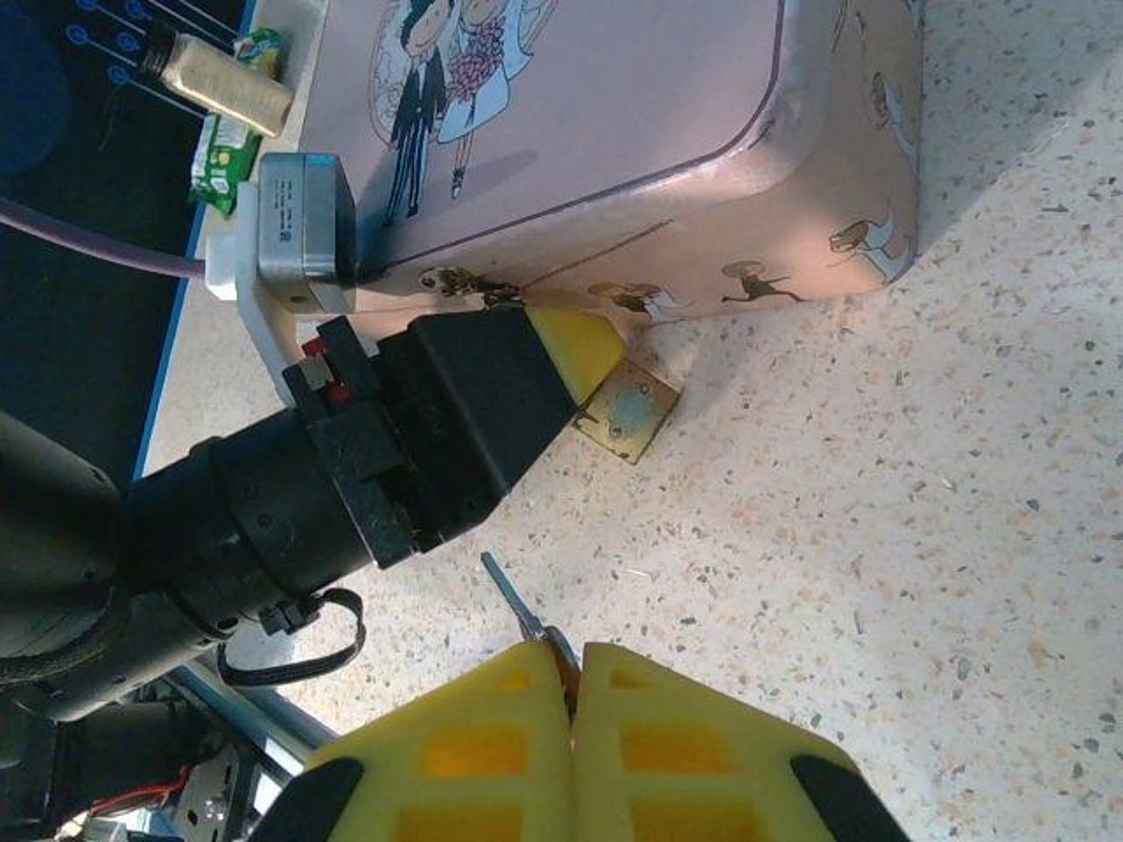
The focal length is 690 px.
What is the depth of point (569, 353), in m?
0.214
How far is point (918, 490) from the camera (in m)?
0.183
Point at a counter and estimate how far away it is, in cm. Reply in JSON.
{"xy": [878, 528], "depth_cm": 18.8}
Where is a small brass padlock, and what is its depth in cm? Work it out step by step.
Position in the image: (630, 416)
Edge pixels: (602, 447), (651, 374)
Size in the image = sqrt((651 - 602)^2 + (447 - 374)^2) = 88 px
True size: about 3.1 cm
Depth = focal length * true size / size in the image = 690 * 3.1 / 88 = 24.3 cm
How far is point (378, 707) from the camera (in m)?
0.325
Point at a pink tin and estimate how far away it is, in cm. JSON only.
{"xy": [597, 123], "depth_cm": 16.9}
